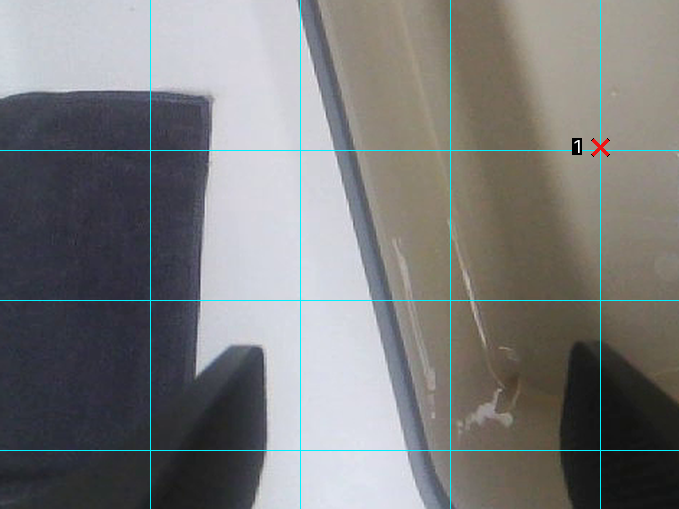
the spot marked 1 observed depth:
15.5 inches
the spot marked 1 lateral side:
right
